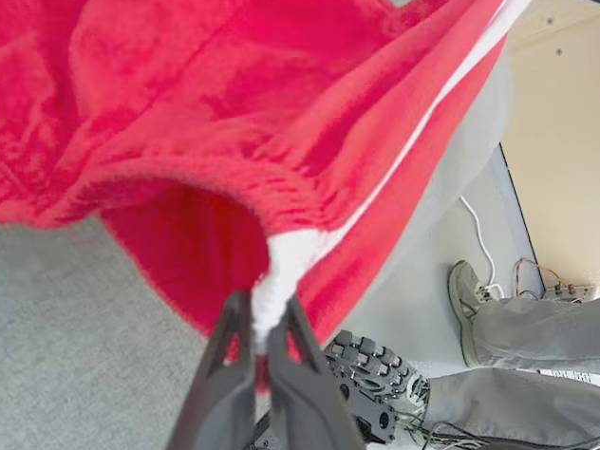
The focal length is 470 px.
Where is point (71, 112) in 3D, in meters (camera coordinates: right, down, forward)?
(-0.080, -0.040, 0.155)

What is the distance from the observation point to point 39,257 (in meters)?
0.156

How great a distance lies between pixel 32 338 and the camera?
0.509 ft

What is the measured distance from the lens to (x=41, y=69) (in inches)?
5.90

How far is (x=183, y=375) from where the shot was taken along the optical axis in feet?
0.653

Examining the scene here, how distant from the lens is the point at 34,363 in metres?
0.155

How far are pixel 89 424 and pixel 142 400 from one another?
0.023 m

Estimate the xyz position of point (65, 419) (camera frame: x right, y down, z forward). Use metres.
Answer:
(-0.088, 0.073, 0.163)

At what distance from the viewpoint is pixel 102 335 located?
17.3 cm

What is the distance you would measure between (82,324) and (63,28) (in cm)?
10.9

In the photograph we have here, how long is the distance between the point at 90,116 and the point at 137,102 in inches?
0.88

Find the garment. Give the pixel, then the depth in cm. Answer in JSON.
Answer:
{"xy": [98, 47], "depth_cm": 16.4}

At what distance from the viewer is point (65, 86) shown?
0.155 m

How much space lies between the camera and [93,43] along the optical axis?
162 millimetres
